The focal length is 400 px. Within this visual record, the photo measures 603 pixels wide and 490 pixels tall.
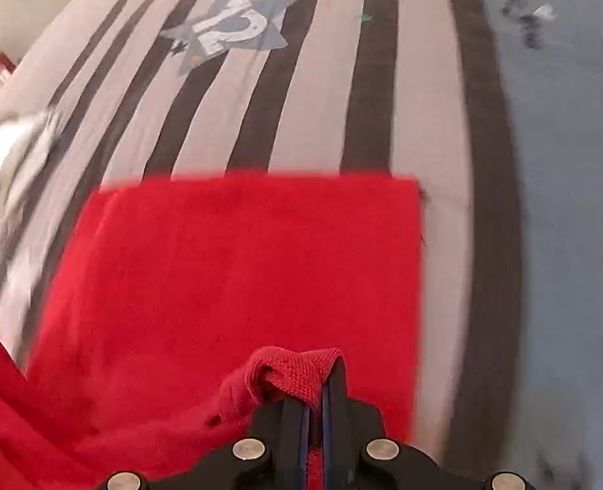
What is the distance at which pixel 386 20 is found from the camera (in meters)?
0.367

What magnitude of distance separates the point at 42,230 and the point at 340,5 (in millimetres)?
420

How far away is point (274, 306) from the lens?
256 mm

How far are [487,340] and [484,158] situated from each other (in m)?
0.134

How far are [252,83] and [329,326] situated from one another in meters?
0.257

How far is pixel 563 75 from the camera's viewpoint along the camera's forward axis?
0.931ft

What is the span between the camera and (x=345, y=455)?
7.5 centimetres

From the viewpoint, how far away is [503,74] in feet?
0.984

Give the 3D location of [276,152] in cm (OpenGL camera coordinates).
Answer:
(-2.1, 7.7, -32.9)

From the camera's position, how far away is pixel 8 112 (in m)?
0.574

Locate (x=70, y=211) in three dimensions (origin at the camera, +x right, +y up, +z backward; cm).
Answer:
(-25.1, 3.8, -38.5)

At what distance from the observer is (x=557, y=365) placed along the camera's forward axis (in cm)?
19.8

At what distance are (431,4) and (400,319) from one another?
0.339 m

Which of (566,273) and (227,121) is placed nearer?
(566,273)

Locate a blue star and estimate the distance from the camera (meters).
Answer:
(231,27), 0.437 meters

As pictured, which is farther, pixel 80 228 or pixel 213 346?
pixel 80 228

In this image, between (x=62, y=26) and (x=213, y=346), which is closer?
(x=213, y=346)

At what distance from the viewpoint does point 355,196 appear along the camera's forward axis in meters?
0.280
